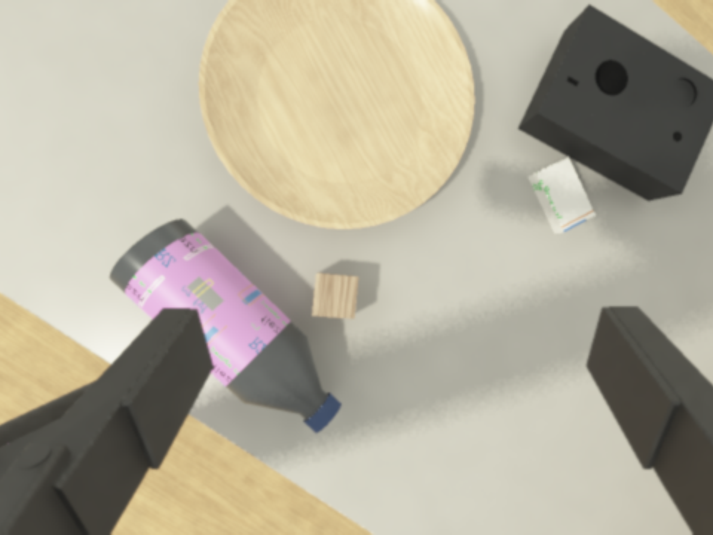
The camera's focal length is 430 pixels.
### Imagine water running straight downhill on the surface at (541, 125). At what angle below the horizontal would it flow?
89°

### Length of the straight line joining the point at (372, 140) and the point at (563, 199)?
7.1 in

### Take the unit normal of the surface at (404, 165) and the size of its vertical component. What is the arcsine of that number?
68°

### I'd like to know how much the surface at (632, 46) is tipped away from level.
0°

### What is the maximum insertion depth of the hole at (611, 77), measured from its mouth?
1.2 in

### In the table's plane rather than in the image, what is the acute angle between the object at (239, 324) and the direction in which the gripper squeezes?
45°

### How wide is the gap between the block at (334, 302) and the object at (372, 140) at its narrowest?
1.5 in

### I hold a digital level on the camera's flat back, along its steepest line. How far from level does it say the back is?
3°

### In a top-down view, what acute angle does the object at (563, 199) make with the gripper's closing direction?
64°

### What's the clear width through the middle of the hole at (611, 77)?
1.2 in

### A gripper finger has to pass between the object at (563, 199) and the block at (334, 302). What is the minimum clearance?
7.3 in

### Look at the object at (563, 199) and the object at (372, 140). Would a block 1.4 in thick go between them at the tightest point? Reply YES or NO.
YES

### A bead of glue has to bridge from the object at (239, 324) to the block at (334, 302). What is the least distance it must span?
0.6 in

